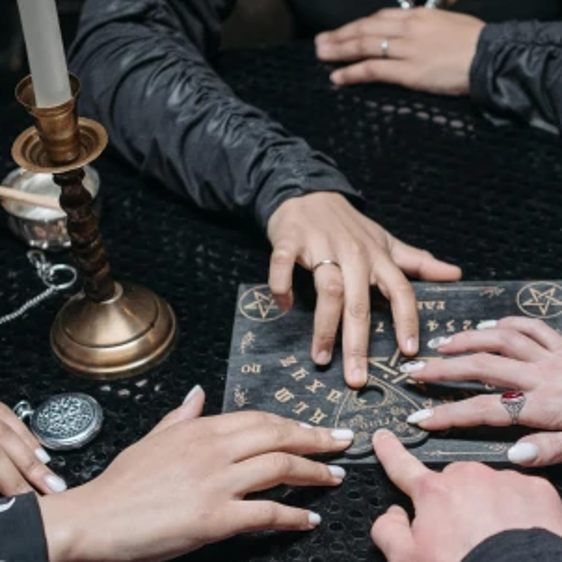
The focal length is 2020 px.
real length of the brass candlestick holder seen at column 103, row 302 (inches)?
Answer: 6.6 inches.
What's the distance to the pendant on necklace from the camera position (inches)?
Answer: 41.3 inches.
